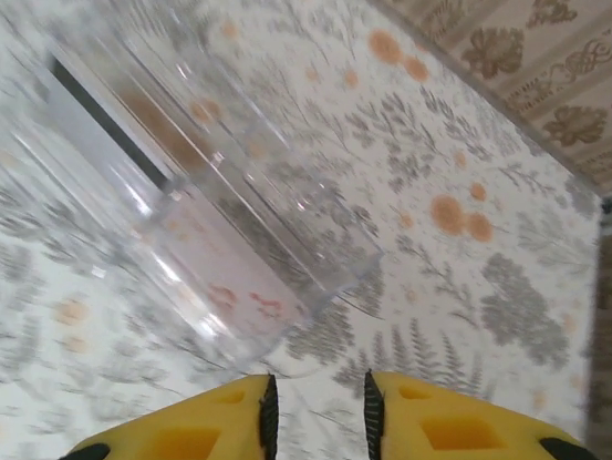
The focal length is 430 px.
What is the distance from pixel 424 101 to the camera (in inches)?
17.25

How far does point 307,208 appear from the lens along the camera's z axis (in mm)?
341

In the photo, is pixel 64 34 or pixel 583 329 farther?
pixel 583 329

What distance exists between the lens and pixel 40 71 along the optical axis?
0.282m

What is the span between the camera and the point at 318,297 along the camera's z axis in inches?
12.74

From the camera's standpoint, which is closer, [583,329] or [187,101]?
[187,101]

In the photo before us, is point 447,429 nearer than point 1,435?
Yes

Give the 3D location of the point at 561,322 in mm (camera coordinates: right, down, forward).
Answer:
(264, 95, 435)

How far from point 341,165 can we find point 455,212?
0.128 metres

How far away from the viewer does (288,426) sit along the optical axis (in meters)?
0.287

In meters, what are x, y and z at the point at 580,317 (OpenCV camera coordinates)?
(0.294, 0.094, 0.451)

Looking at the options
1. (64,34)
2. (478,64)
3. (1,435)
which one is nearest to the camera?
(1,435)

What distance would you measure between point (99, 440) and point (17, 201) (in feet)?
0.784

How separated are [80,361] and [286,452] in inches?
5.48

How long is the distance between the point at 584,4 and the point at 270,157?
344mm

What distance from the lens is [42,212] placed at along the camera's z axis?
0.260 metres

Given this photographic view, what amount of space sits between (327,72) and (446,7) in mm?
178

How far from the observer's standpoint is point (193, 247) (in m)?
0.242

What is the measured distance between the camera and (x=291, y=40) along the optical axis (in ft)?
1.257

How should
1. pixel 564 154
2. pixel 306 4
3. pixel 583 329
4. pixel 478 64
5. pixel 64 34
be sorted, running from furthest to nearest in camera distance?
pixel 564 154 > pixel 478 64 > pixel 583 329 > pixel 306 4 > pixel 64 34

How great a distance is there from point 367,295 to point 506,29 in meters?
0.333

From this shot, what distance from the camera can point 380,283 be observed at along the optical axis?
351 mm

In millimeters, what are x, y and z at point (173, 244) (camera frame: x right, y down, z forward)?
(-76, 8, 249)
